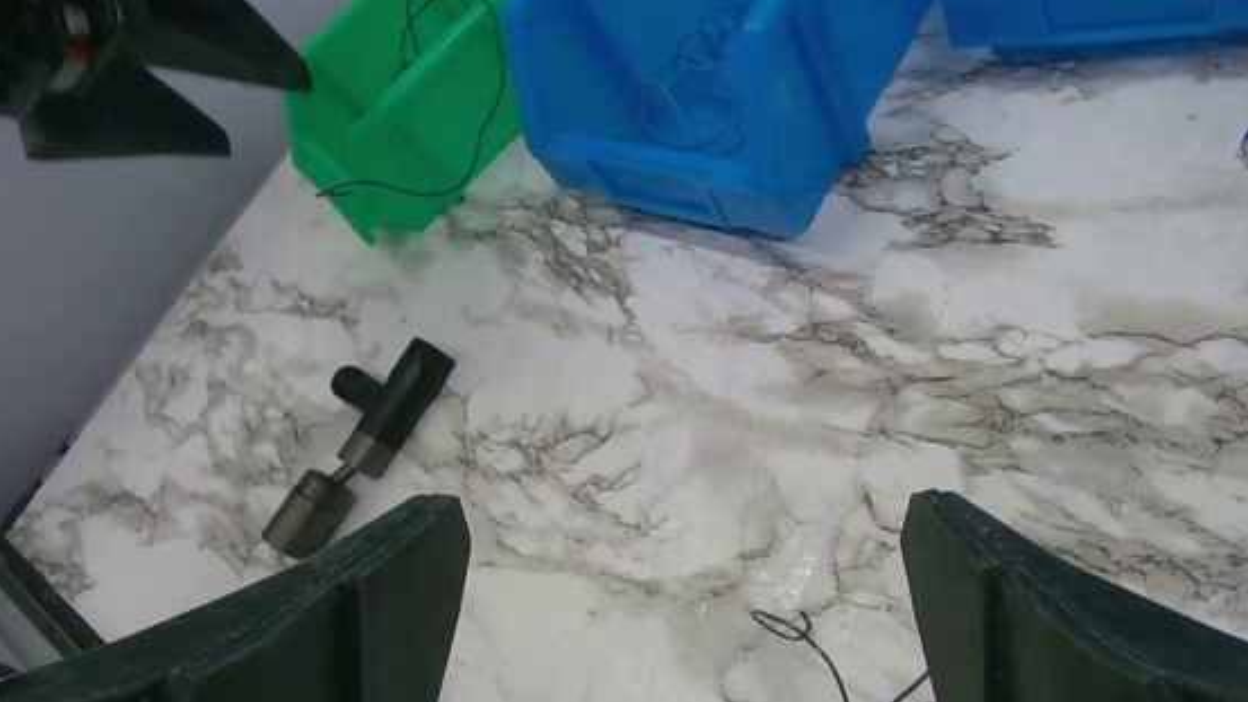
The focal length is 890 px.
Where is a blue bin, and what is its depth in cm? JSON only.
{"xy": [716, 21], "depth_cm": 51.3}
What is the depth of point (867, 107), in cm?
43.5
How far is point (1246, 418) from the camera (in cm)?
31.4
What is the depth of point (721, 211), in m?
0.411
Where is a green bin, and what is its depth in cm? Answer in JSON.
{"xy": [409, 107], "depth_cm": 49.1}
